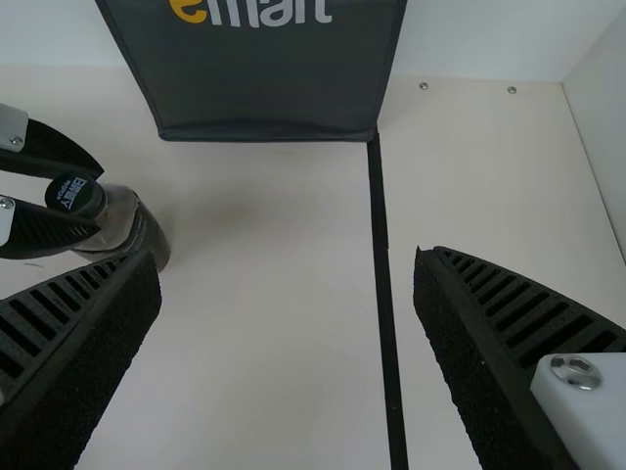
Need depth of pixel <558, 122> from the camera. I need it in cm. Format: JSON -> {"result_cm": 57.0}
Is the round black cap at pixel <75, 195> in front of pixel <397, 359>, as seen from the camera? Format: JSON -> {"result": true}
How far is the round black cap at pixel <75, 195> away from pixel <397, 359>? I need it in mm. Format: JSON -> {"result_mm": 345}
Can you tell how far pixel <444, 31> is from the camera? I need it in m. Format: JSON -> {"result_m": 0.528}
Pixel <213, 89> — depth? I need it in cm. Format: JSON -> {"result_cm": 44.6}
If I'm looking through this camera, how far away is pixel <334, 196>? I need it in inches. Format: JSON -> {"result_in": 19.6}
